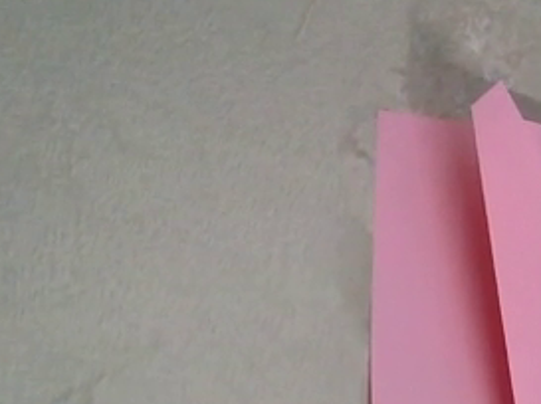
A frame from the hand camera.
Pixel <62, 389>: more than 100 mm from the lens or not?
yes
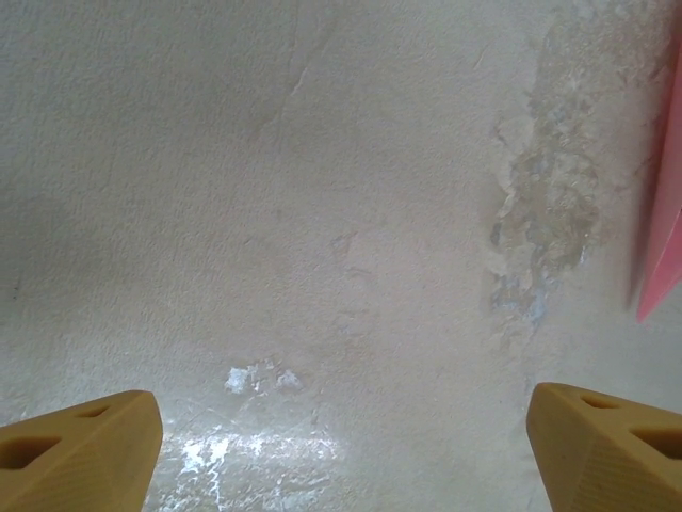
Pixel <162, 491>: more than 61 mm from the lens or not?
yes
